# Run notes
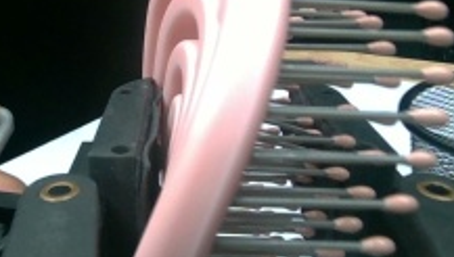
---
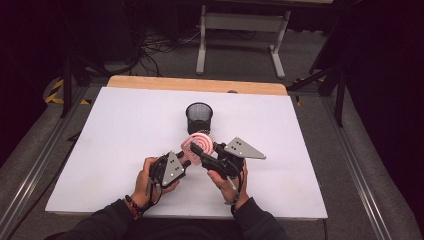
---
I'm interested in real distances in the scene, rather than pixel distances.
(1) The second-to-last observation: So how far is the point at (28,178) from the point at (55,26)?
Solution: 79 cm.
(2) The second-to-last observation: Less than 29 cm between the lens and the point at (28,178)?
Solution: No.
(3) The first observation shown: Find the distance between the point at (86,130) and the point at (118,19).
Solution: 80 cm.
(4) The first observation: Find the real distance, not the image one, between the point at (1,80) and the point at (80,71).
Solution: 21 cm.
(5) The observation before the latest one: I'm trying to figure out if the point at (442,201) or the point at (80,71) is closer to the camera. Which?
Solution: The point at (442,201).
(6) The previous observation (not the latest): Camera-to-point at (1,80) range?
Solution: 106 cm.
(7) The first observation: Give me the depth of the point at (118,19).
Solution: 123 cm.
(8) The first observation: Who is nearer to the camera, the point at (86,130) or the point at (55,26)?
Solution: The point at (86,130).
